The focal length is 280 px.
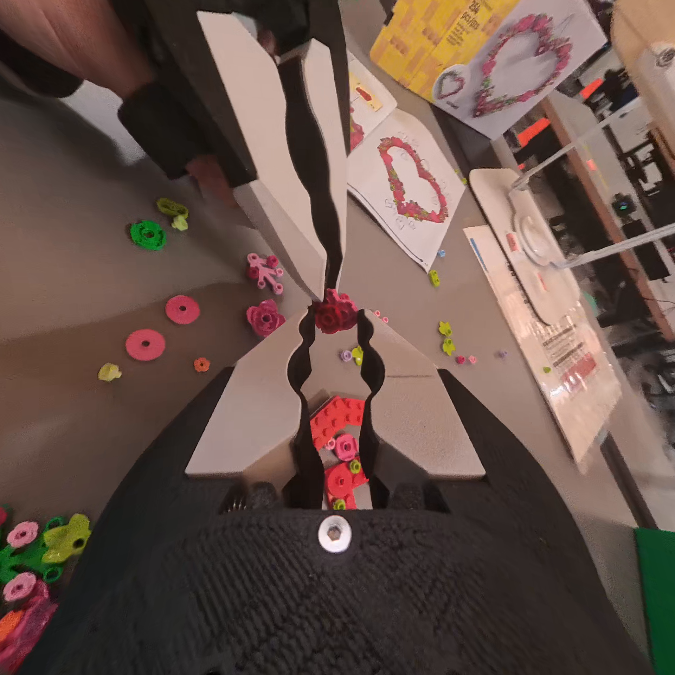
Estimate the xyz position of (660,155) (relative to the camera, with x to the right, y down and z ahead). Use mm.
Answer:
(2933, -1651, 2576)

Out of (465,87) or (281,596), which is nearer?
(281,596)

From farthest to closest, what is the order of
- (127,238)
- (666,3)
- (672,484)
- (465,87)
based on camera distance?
1. (672,484)
2. (465,87)
3. (666,3)
4. (127,238)

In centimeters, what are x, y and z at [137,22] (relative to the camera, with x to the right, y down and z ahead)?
(-5.0, -7.9, 7.1)

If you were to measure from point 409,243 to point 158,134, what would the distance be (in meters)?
0.213

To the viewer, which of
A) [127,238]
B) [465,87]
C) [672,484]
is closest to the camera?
[127,238]

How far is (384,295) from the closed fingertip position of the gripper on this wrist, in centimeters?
9.1

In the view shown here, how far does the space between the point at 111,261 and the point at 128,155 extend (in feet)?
0.225

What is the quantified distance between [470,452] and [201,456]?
64mm

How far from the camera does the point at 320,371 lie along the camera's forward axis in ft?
0.607

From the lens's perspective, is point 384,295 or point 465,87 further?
point 465,87

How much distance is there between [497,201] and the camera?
37.9cm

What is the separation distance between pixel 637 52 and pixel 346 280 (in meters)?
0.328

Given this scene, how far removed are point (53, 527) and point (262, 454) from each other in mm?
108

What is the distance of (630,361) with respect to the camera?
279.2 centimetres

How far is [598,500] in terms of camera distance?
1.007 feet

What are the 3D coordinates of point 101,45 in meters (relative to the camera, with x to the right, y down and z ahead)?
(-0.075, -0.092, 0.089)

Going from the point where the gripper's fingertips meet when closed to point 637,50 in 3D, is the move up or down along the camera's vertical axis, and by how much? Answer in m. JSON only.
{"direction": "up", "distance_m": 0.236}

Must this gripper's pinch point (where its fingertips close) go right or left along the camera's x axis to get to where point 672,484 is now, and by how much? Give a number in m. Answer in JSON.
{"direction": "right", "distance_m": 0.496}

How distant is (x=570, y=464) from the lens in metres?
0.299

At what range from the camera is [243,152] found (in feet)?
0.297

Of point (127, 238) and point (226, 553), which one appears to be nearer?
point (226, 553)

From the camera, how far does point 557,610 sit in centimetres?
4.2

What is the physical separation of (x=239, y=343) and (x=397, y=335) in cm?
9.5

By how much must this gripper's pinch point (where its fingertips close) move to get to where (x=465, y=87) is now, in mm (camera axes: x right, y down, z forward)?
(161, -301, 202)

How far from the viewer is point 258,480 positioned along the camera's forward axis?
0.065m

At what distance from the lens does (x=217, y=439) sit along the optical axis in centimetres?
7.1
